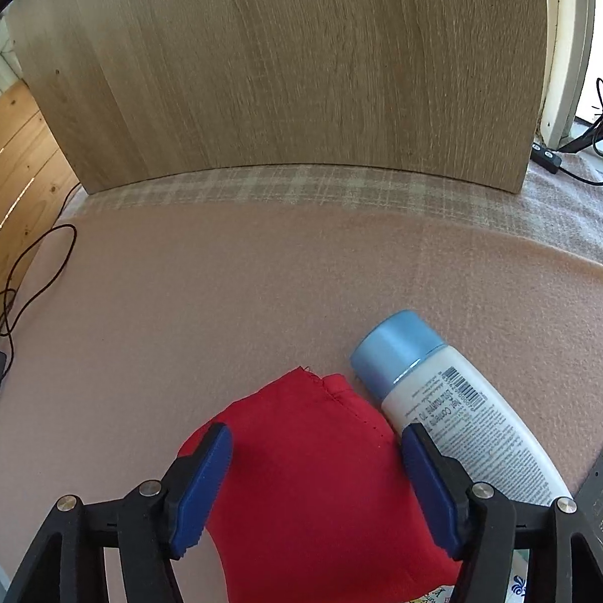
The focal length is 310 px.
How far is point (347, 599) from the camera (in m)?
0.084
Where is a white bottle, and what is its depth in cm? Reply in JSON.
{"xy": [420, 380], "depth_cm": 12.5}
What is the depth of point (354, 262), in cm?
18.9
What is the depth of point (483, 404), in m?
0.114
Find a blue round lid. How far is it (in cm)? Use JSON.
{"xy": [404, 340], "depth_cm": 13.7}
